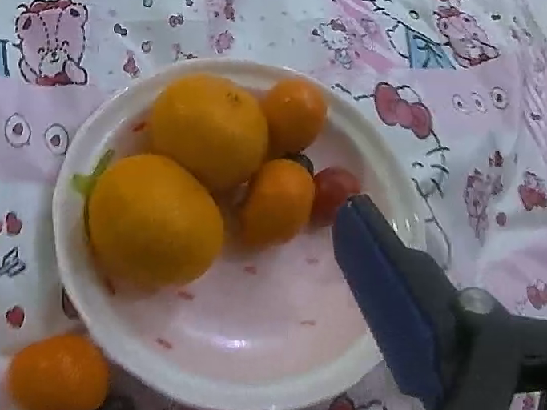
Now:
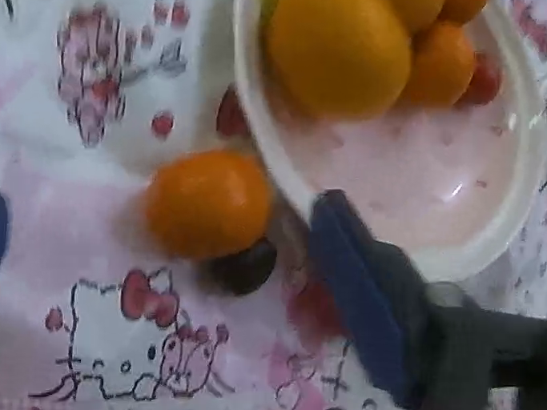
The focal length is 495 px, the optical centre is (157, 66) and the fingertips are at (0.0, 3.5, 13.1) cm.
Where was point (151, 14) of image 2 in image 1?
out of view
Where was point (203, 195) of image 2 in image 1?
[50, 373]
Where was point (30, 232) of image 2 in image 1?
out of view
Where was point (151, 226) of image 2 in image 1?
[19, 398]
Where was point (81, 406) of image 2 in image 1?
out of view
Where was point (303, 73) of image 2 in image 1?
[115, 259]
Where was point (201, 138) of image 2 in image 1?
[50, 323]
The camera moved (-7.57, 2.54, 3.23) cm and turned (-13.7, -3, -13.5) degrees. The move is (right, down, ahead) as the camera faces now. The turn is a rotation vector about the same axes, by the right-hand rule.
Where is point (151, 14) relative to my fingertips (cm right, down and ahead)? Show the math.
Match in image 1: out of view, so can't triangulate
Depth ≈ 19.9 cm
Right of the camera = (x − centre x) × depth / focal length = (151 − 157) × 19.9 / 495 = -0.2 cm
Down from the camera = (y − centre y) × depth / focal length = (14 − 66) × 19.9 / 495 = -2.1 cm
From the fingertips = (right, down, depth) − fingertips = (-0.2, -2.1, 19.9) − (0.0, 3.5, 13.1) = (-0.2, -5.6, 6.8) cm
Is that point where the fingertips would close? no
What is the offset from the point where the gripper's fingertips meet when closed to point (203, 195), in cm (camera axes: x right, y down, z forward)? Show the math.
Match in image 1: (50, 373)
Lens distortion: too large to triangulate
Depth ≈ 15.9 cm
Right of the camera = (x − centre x) × depth / focal length = (203 − 157) × 15.9 / 495 = 1.5 cm
Down from the camera = (y − centre y) × depth / focal length = (195 − 66) × 15.9 / 495 = 4.1 cm
From the fingertips = (right, down, depth) − fingertips = (1.5, 4.1, 15.9) − (0.0, 3.5, 13.1) = (1.5, 0.6, 2.8) cm
Is that point where the fingertips would close? no
